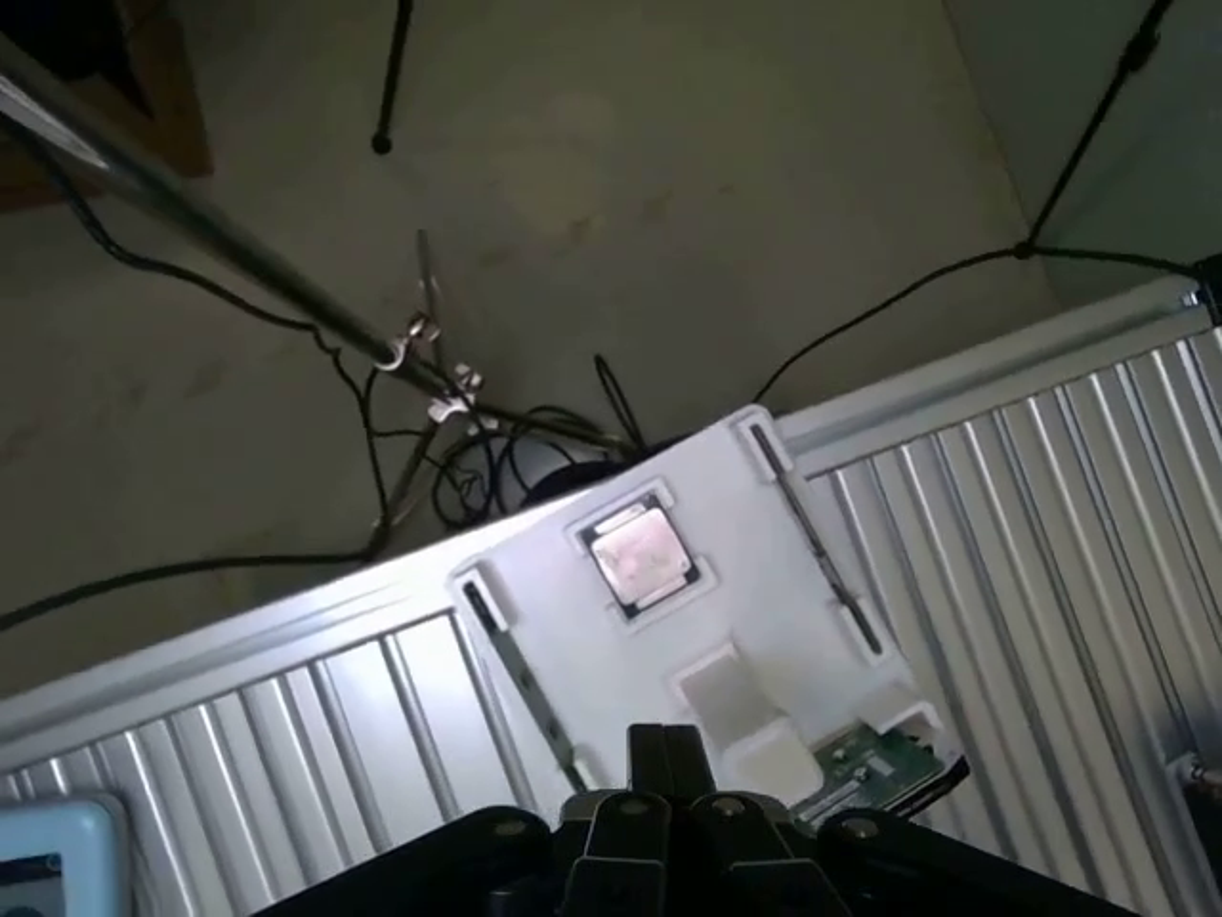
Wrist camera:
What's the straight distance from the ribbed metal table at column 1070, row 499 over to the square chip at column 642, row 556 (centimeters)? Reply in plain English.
The distance from the ribbed metal table at column 1070, row 499 to the square chip at column 642, row 556 is 24.9 cm.
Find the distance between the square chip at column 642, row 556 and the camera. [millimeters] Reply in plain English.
Seen from the camera, the square chip at column 642, row 556 lies at a depth of 388 mm.
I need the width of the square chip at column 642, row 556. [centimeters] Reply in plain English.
The square chip at column 642, row 556 has a width of 4.4 cm.
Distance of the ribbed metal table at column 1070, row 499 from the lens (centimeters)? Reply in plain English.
The ribbed metal table at column 1070, row 499 lies at roughly 42.4 cm from the camera.
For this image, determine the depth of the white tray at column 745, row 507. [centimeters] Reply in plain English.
From where the picture was taken, the white tray at column 745, row 507 is about 40.5 cm away.
